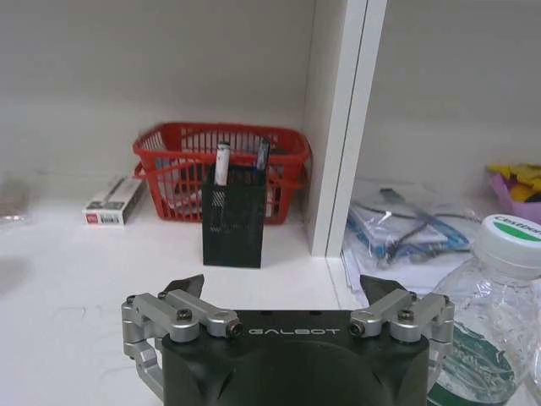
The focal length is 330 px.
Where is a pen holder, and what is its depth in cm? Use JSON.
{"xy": [233, 207], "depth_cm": 37.4}
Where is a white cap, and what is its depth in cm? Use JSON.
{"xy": [508, 240], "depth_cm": 16.2}
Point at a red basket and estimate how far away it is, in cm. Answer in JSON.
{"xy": [164, 152], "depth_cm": 43.0}
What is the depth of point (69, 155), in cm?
62.2
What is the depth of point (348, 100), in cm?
35.2
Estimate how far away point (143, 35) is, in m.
0.532
